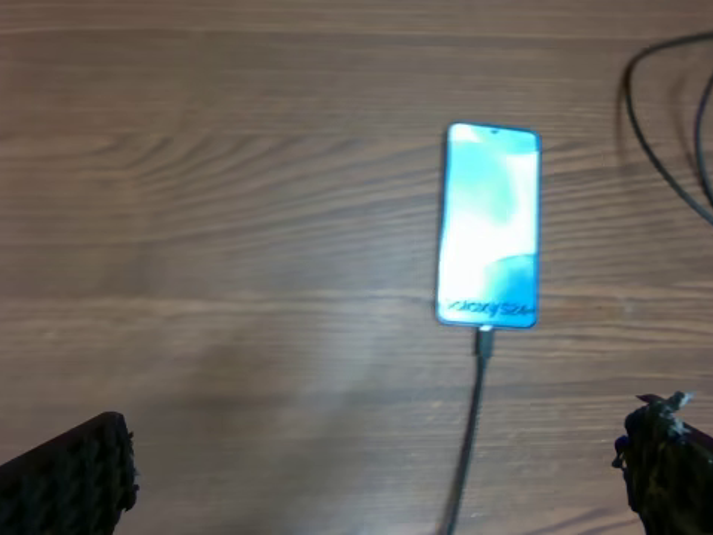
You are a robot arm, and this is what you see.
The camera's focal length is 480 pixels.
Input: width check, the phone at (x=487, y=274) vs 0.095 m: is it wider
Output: no
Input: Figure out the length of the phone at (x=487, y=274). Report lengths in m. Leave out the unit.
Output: 0.156
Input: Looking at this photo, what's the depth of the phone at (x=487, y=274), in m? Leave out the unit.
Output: 0.360
